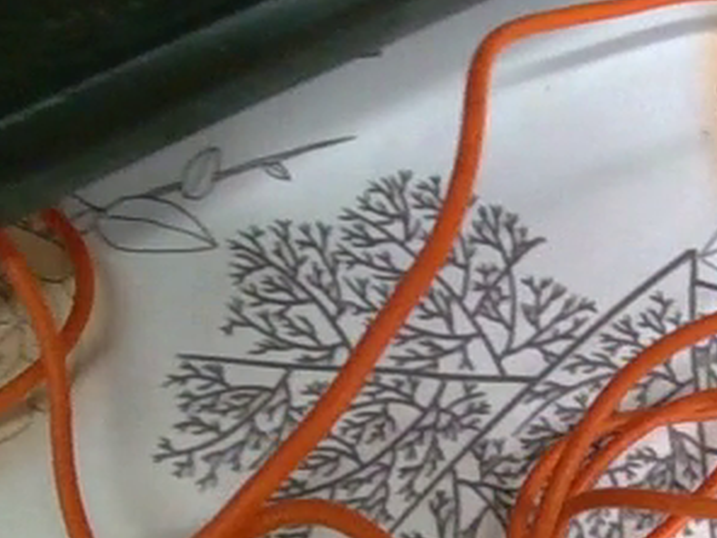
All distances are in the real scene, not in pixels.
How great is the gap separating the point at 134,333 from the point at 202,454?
0.047 feet

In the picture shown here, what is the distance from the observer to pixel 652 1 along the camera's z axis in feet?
0.350

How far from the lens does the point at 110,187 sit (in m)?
0.105

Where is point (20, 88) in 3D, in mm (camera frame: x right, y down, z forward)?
(-24, -13, 72)

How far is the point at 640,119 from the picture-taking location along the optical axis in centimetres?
10.6

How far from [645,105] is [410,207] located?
3.0 cm

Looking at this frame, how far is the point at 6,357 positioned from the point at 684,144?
0.253 feet

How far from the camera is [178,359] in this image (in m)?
0.102

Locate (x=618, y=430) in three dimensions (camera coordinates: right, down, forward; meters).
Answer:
(0.028, 0.018, 0.100)

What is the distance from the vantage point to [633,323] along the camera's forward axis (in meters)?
0.102

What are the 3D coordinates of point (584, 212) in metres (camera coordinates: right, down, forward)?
(0.026, -0.006, 0.105)

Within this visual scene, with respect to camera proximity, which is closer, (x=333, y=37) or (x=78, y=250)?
(x=333, y=37)

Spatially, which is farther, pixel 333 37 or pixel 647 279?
pixel 647 279

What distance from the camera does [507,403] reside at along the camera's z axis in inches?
3.98

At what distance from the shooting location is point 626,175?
0.345 feet

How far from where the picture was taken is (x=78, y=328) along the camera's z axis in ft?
0.334

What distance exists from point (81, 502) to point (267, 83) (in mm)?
48

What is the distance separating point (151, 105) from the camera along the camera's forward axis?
0.245ft
